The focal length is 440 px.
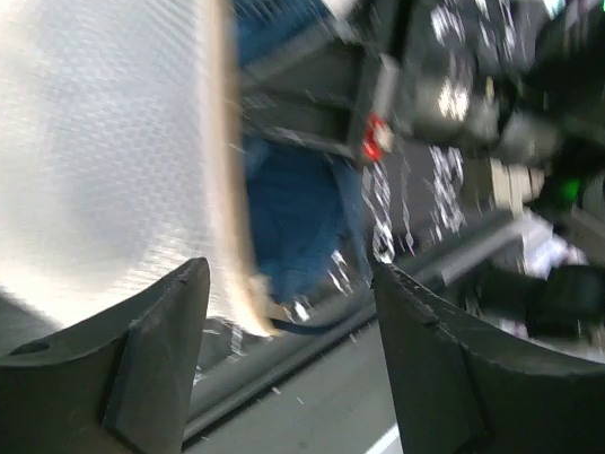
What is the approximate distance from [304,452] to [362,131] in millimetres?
275

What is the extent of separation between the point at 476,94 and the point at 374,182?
0.165 metres

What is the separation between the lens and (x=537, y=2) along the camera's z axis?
1.762 ft

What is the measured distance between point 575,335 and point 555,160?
0.238m

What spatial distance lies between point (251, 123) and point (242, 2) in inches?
2.43

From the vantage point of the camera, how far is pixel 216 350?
30.0 centimetres

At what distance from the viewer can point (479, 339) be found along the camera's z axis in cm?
8.6

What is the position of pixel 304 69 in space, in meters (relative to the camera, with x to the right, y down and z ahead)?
(0.001, -0.078, 0.217)

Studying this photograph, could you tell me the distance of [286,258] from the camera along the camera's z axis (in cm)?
20.3

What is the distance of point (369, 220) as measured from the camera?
38.6cm

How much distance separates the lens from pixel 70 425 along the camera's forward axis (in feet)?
0.204

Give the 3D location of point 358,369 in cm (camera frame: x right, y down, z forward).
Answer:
(5.0, 12.7, 39.4)

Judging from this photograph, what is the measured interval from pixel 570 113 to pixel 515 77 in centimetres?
3.6

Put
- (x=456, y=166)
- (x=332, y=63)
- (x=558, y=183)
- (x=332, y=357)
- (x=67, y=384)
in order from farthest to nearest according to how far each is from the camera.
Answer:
(x=456, y=166) > (x=332, y=357) > (x=558, y=183) > (x=332, y=63) > (x=67, y=384)

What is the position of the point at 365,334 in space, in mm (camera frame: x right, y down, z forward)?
(56, 96, 397)

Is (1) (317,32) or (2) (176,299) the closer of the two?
(2) (176,299)

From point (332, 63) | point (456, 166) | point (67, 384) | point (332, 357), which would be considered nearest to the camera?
point (67, 384)

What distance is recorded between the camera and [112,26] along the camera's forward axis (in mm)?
161

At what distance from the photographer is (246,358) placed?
1.046ft

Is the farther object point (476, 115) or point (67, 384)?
point (476, 115)

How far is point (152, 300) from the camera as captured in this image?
0.105 m

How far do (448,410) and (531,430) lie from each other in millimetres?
29

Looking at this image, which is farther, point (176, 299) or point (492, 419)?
point (176, 299)
